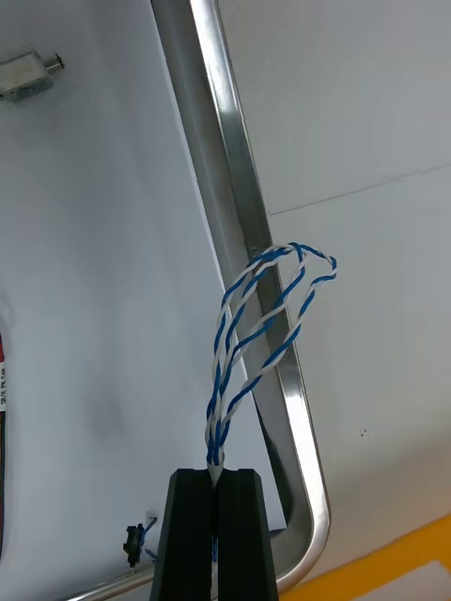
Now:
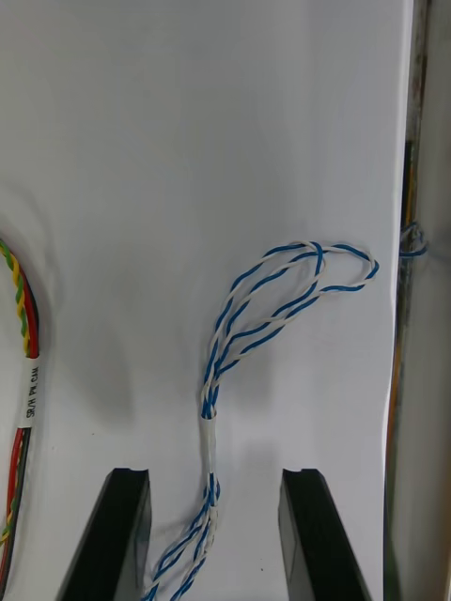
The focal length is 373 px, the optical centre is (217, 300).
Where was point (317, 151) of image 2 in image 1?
[152, 207]
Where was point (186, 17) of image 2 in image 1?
[61, 151]
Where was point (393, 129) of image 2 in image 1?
[193, 187]
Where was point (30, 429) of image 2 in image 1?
[4, 413]
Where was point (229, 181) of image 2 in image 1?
[104, 232]
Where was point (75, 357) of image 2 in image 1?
[28, 357]
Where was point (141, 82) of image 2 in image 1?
[41, 187]
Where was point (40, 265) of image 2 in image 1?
out of view
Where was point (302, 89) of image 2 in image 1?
[135, 176]
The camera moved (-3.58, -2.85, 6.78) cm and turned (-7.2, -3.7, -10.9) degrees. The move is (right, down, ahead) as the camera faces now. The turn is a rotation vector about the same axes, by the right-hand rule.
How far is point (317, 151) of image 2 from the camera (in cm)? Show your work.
In image 1: (152, 207)
Lens distortion: small
Without the rotation = (152, 207) rotated by (7.2, 3.7, 10.9) degrees = (198, 148)
Shift in x = 198 − 317 = -119 px
Pixels from centre = 198 − 217 = -19 px
Depth = (focal length × move right − pixels from centre × move ahead) / shift = (373 × (-3.58) − (-19) × 6.78) / (-119) = (-1335.34 − (-128.82)) / (-119) = -1206.52 / (-119) = 10.1 cm
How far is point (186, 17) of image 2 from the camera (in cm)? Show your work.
In image 1: (61, 151)
Lens distortion: too large to triangulate
Estimated depth ≈ 8.9 cm
